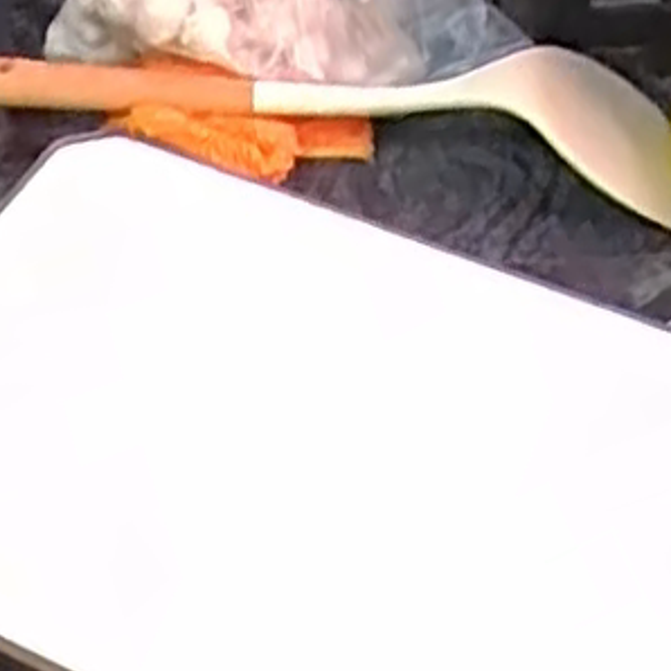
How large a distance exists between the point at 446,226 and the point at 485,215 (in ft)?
0.07

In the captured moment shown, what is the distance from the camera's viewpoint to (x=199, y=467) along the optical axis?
2.117ft

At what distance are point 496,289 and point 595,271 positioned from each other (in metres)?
0.05

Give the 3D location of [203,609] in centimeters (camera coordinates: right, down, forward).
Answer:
(-6.5, 13.5, 63.9)

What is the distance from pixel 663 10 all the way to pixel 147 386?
33.1cm

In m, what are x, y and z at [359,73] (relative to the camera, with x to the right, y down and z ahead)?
(0.011, -0.132, 0.653)

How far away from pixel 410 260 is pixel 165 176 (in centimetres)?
12.3

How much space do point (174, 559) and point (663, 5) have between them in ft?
1.25

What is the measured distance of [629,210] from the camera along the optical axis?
63.5 cm

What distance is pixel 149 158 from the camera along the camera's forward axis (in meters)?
0.61

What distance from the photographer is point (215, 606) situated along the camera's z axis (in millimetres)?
638

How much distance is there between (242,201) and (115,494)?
0.527ft

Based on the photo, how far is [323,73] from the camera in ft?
2.13

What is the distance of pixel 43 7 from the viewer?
722 millimetres

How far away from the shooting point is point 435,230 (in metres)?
0.62

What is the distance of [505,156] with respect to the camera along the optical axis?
0.65 metres

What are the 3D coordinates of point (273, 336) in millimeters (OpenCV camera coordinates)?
(-30, 1, 628)

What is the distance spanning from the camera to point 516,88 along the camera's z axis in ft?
2.03
